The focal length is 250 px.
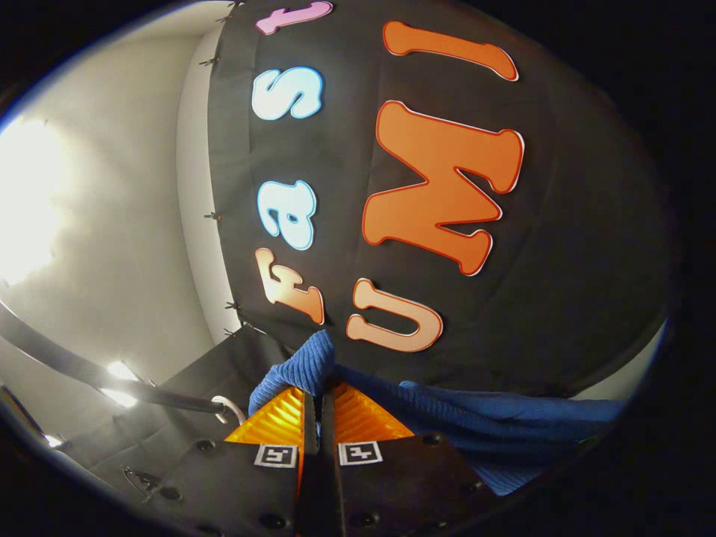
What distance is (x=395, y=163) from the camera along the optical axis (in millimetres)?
479

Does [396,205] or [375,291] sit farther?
[375,291]

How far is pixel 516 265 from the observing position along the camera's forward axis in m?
0.476

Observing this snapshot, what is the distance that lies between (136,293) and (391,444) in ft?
4.719

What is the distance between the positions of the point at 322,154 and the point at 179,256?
112.0 centimetres

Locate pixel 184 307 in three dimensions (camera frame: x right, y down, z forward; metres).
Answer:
(-1.065, 0.277, 1.191)

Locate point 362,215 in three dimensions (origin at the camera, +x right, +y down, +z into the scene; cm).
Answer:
(1.3, -14.9, 58.2)

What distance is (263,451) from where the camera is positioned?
0.052 m

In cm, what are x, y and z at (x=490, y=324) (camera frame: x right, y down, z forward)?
(37.1, 16.7, 57.4)

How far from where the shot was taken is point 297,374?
0.362ft

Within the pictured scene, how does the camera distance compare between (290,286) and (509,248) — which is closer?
(509,248)

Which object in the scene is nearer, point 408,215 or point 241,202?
point 408,215

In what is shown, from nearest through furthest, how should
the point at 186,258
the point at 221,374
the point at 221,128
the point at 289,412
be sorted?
the point at 289,412, the point at 221,128, the point at 221,374, the point at 186,258

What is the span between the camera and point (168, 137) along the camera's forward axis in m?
0.724

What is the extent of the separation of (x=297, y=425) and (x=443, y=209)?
0.511m

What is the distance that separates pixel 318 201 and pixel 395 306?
1.274ft

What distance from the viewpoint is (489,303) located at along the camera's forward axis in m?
0.552

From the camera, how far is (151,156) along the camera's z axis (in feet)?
2.299

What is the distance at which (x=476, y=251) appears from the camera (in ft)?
1.648

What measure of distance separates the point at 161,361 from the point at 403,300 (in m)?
1.562

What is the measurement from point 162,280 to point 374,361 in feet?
4.011

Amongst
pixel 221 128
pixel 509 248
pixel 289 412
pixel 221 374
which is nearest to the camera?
pixel 289 412

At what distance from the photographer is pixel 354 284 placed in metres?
0.693
